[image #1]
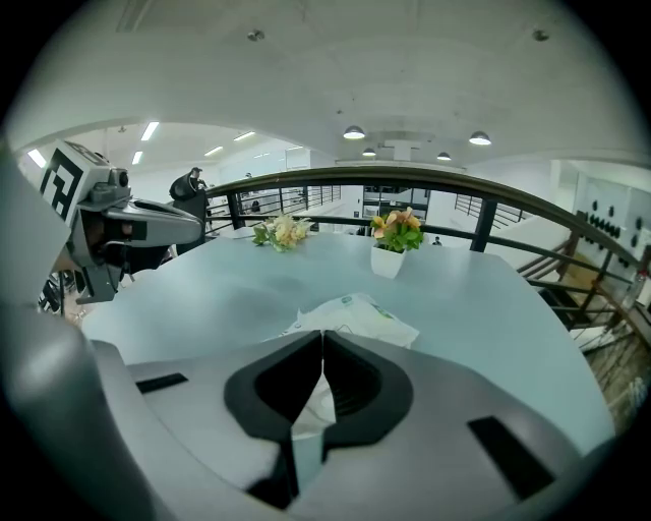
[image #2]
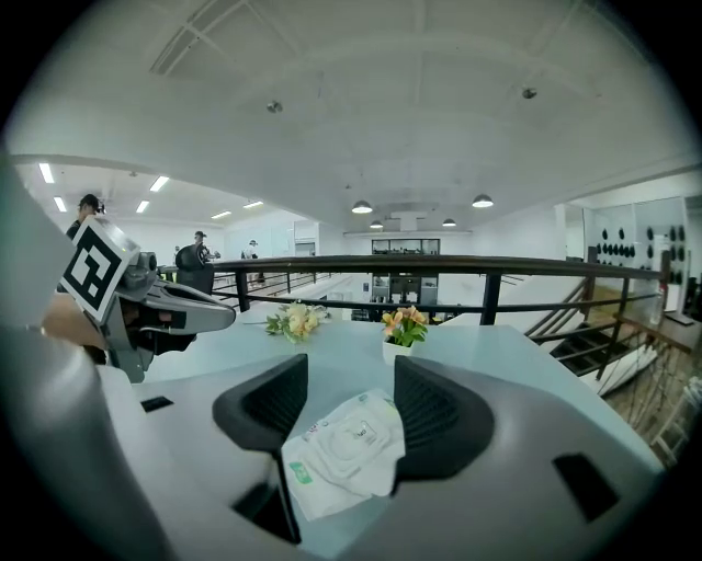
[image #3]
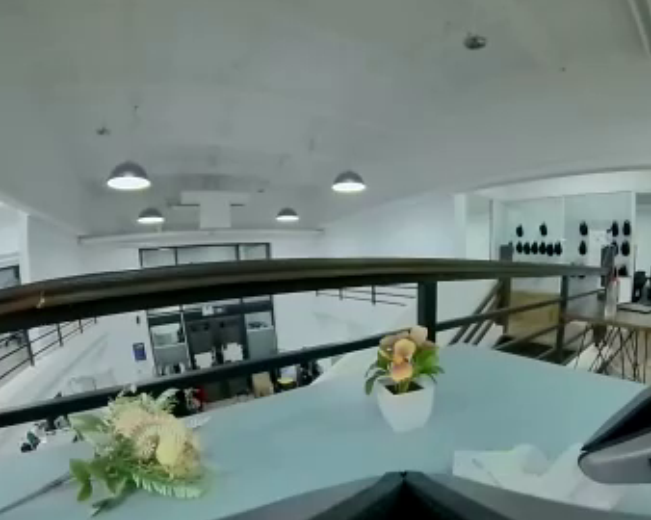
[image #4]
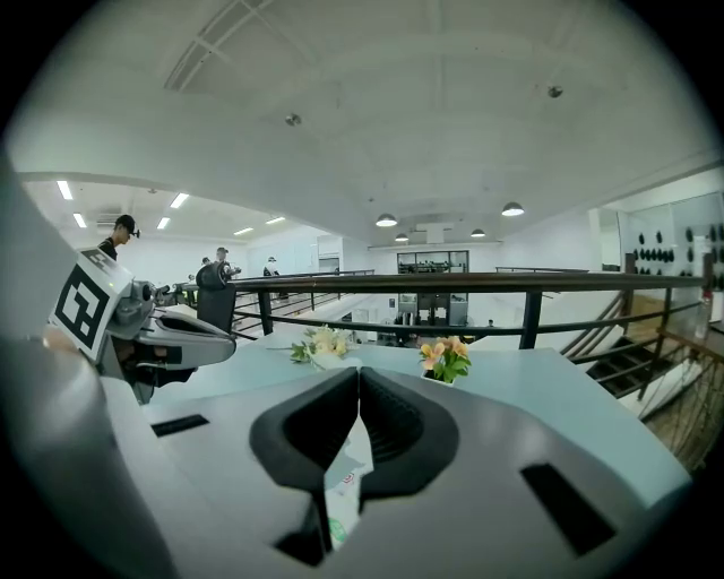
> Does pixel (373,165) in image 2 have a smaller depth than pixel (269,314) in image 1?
no
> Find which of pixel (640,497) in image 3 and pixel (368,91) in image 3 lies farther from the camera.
pixel (368,91) in image 3
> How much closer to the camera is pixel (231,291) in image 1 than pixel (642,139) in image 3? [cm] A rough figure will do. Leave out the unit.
153
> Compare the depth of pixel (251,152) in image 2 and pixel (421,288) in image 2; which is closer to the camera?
pixel (251,152) in image 2
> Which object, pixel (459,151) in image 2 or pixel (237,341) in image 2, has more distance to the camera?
pixel (459,151) in image 2
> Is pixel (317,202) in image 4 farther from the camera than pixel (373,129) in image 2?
yes
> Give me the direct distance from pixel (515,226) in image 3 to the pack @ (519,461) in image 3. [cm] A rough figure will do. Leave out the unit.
555
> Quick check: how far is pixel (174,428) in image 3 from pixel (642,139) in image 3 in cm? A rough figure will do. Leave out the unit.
384
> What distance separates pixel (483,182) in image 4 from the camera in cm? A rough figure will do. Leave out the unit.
342
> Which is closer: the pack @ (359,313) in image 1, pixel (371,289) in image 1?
pack @ (359,313) in image 1
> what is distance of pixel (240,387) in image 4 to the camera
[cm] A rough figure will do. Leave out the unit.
35
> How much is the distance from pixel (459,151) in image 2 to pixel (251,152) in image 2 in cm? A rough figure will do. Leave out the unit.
425
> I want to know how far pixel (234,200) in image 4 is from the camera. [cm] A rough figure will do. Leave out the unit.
227
